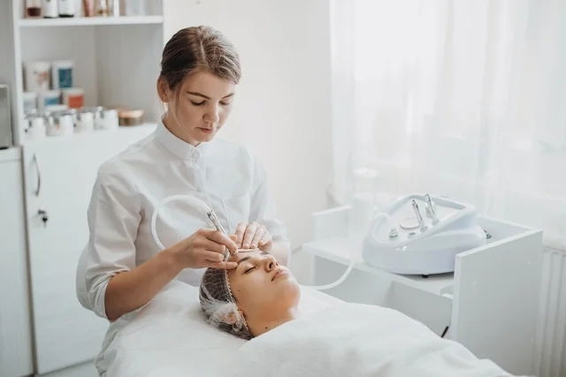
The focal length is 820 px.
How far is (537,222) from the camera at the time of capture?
2.40 metres

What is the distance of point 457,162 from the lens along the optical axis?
256 cm

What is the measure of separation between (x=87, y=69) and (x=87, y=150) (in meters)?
0.46

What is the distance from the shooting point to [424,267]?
214 cm

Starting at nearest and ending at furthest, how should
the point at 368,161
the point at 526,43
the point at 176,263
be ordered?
the point at 176,263, the point at 526,43, the point at 368,161

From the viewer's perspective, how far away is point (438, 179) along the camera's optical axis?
8.59 ft

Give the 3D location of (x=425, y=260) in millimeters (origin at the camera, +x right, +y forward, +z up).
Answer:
(370, 2137, -186)

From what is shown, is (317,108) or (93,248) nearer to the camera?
(93,248)

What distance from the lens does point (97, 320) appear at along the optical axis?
9.10 feet

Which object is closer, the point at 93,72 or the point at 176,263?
the point at 176,263

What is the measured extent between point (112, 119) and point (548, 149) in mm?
1363

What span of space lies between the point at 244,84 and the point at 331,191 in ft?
1.72

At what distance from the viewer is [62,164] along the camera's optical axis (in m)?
2.59

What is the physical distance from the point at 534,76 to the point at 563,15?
0.18 meters

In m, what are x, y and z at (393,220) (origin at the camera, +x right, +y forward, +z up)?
(0.31, 2.30, -0.09)

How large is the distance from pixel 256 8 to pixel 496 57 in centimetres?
97

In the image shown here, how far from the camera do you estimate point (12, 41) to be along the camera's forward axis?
95.3 inches

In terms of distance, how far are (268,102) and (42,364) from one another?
122 centimetres

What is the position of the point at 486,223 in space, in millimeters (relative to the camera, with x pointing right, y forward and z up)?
(581, 2352, -101)

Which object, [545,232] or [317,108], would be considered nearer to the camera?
[545,232]

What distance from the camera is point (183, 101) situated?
1.78m

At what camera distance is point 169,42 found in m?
1.80

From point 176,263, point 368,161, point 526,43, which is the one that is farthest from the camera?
point 368,161
